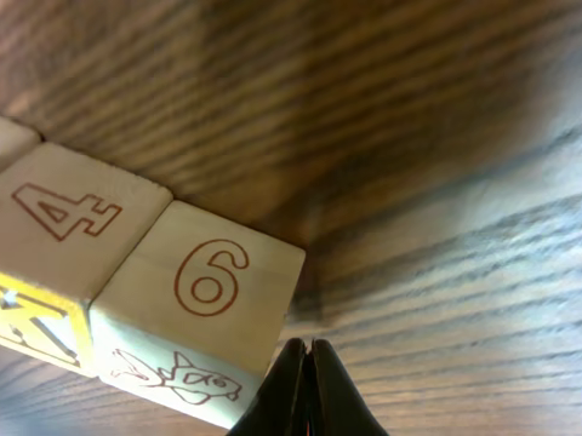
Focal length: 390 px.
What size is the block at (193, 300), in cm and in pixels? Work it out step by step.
Physical size: about 4.4 cm
Endpoints: (154, 401), (225, 220)
Size in pixels = sqrt((225 - 154)^2 + (401 - 220)^2) = 194 px
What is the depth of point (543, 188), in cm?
6.4
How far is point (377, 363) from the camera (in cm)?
10.7
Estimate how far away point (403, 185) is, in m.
0.070
